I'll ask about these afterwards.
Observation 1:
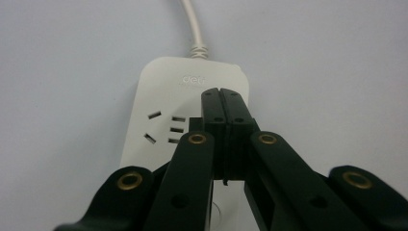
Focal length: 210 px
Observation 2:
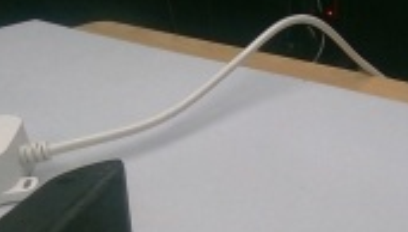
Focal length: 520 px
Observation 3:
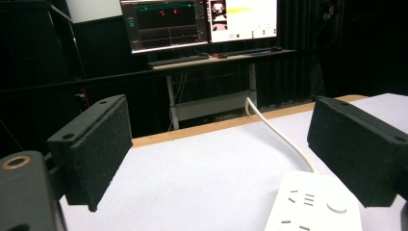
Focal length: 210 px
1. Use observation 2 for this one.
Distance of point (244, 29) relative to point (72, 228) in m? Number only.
1.77
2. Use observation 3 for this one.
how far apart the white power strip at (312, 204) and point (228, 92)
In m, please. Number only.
2.13
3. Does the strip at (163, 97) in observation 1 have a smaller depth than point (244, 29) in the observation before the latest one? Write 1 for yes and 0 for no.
1
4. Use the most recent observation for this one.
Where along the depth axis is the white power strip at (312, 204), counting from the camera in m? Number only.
0.20
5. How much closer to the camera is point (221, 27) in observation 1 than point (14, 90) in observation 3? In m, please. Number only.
0.75
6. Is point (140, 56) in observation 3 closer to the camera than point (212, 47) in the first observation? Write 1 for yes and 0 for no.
0
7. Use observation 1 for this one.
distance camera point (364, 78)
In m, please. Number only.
0.16
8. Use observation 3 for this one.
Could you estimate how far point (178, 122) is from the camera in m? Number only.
1.99
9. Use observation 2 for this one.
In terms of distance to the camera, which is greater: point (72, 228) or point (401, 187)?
point (401, 187)
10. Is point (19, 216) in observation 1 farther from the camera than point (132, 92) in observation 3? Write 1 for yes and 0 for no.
0
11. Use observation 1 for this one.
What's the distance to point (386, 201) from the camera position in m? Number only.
0.05
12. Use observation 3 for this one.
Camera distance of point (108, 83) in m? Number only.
1.05
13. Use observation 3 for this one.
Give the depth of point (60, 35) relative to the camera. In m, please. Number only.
1.55
